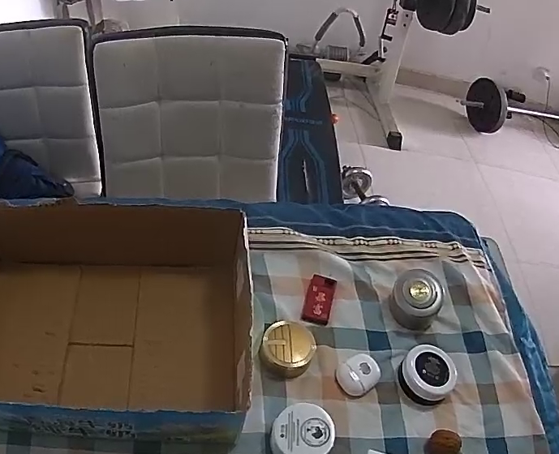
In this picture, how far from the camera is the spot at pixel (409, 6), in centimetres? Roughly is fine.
Roughly 195 cm.
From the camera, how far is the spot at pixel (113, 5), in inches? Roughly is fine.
Roughly 78 in.
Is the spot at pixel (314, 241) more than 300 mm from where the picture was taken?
Yes.
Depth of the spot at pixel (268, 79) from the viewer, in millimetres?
Roughly 921 mm.
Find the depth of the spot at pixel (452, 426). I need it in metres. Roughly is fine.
Roughly 0.49 m.
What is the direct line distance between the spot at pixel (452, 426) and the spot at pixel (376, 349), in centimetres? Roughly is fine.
Roughly 12 cm.
